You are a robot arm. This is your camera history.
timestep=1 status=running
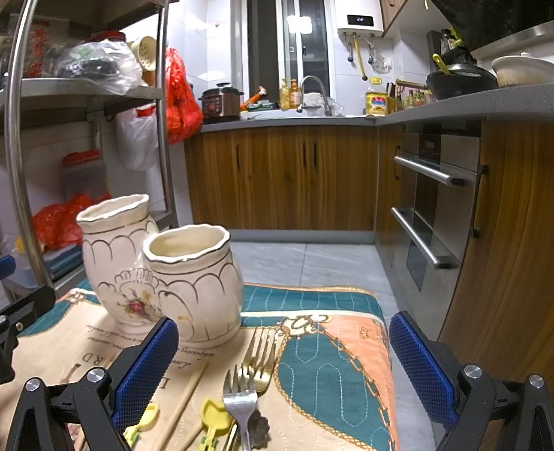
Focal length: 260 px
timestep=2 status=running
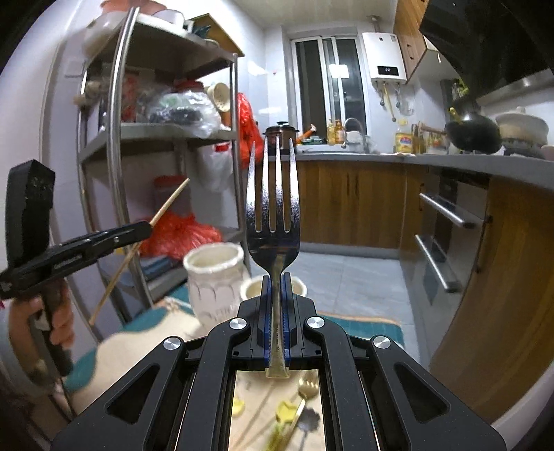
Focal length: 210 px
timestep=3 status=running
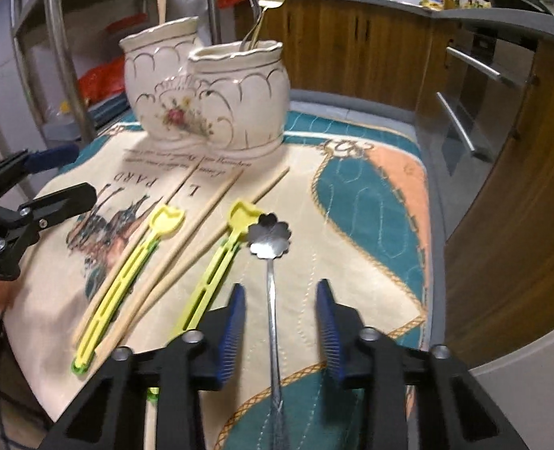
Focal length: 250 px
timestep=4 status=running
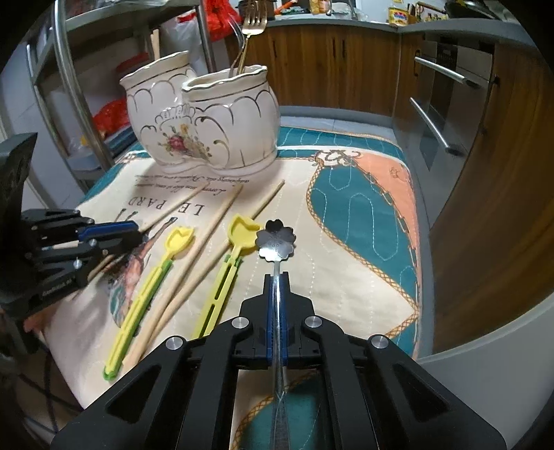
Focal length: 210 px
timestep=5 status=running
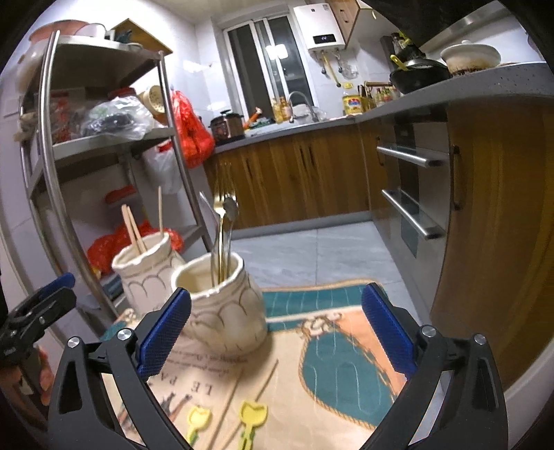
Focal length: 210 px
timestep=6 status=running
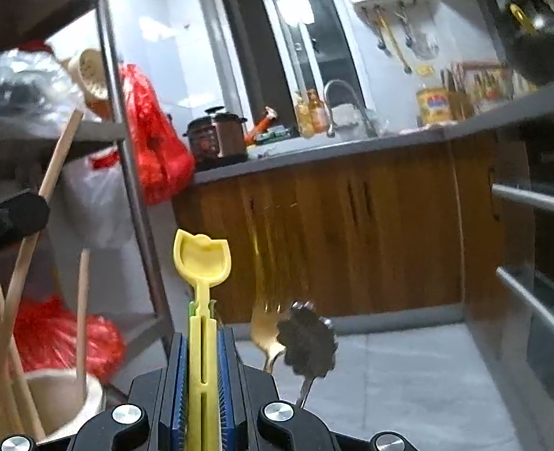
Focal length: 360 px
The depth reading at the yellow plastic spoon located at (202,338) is 11.6 cm.
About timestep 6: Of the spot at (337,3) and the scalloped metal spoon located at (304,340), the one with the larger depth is the spot at (337,3).
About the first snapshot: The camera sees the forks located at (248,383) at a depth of 17.0 cm.
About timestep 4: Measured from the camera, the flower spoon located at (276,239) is 14.7 cm away.
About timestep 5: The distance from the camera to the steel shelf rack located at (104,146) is 40.3 cm.
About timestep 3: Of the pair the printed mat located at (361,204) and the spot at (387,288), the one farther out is the printed mat located at (361,204).
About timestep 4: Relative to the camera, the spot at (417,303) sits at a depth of 11.1 cm.
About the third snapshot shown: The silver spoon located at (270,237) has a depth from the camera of 15.4 cm.
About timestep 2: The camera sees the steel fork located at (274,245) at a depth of 10.6 cm.
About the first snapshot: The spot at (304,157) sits 151.4 cm from the camera.
